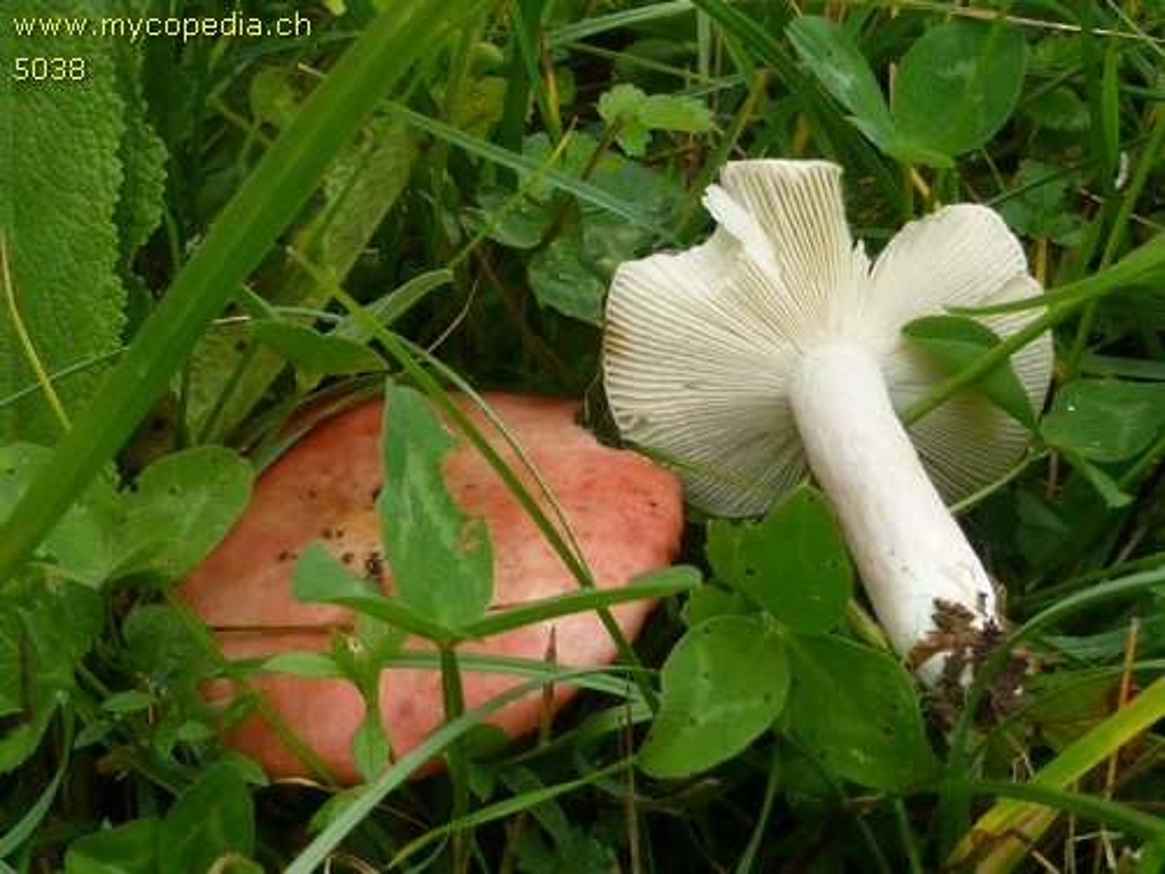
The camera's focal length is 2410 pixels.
Q1. depth of the broad green leaf located at (301, 287)
Report lengths in meters.
A1. roughly 0.416 m

Q2. Tell me how wide the broad green leaf located at (301, 287) is. Report lengths in meters.
A2. roughly 0.020 m

Q3. To grasp the pink mushroom cap located at (350, 530), what opening width is needed in meters?
A3. roughly 0.077 m

Q4. Grasp planning: width of the white mushroom stem located at (891, 511) in meters?
A4. roughly 0.016 m

Q5. Set the gripper width for the mushroom located at (828, 385): how wide is it in meters?
A5. roughly 0.071 m

